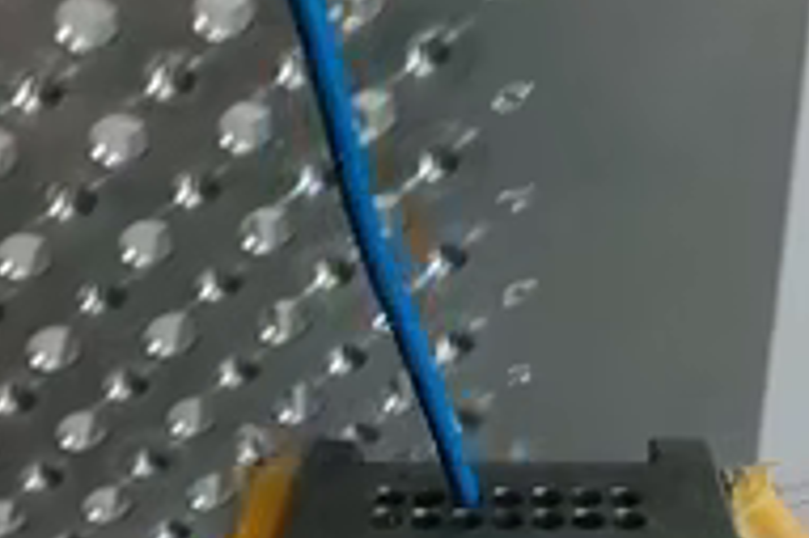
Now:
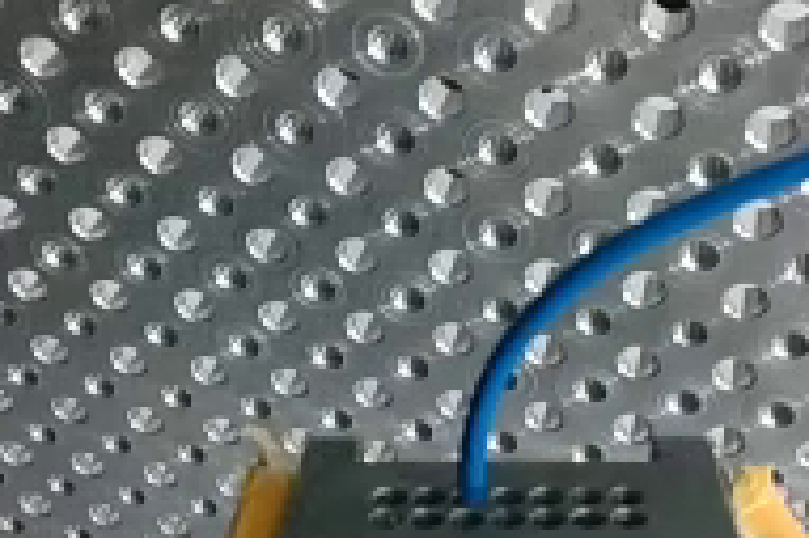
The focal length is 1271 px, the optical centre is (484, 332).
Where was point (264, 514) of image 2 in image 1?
on the gripper
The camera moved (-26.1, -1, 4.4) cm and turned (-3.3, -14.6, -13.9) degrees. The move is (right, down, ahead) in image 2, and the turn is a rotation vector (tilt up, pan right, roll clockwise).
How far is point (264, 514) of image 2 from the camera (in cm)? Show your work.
Same point in image 1: it moves with the camera, so can't triangulate
Depth by eye ≈ 12.4 cm
